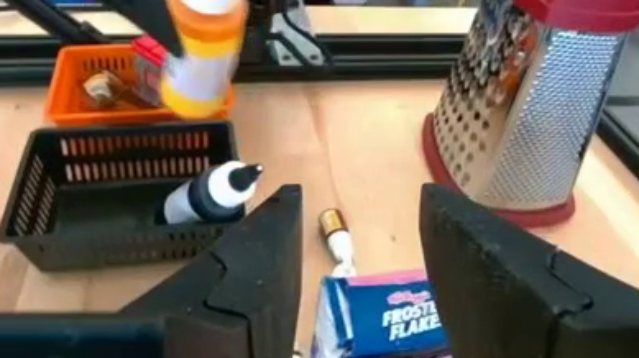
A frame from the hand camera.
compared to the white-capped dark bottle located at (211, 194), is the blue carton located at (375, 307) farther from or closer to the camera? Closer
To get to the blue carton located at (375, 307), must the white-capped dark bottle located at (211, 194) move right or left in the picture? Right
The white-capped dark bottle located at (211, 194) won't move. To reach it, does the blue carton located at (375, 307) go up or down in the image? Up
